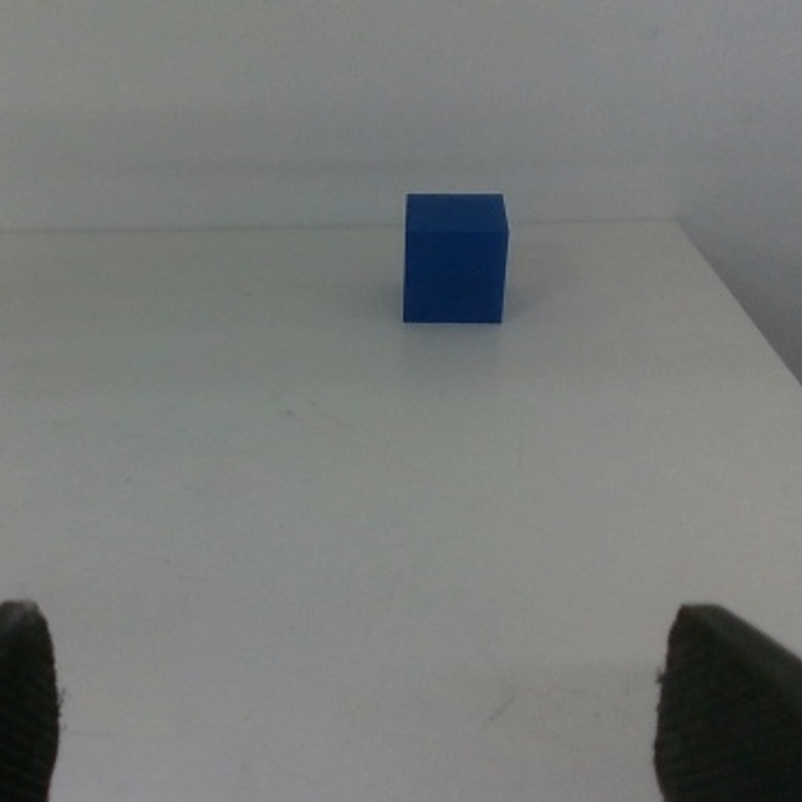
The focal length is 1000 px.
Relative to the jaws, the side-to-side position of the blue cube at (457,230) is 0.07 meters right.
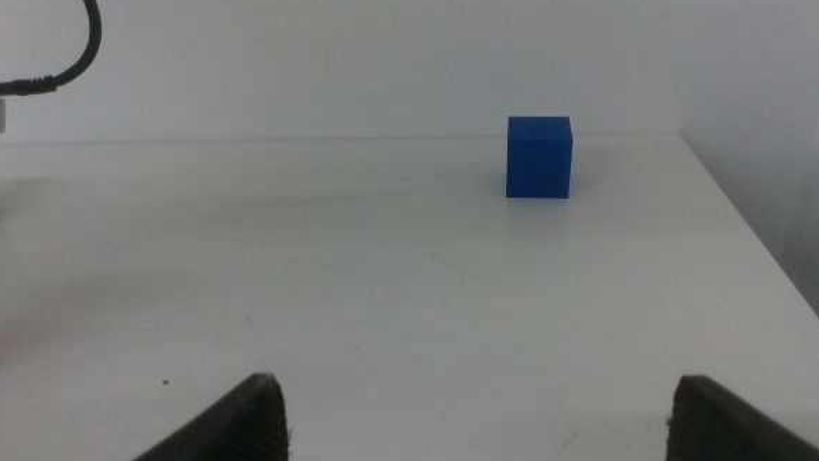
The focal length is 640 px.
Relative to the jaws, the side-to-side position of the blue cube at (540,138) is 0.07 meters right.
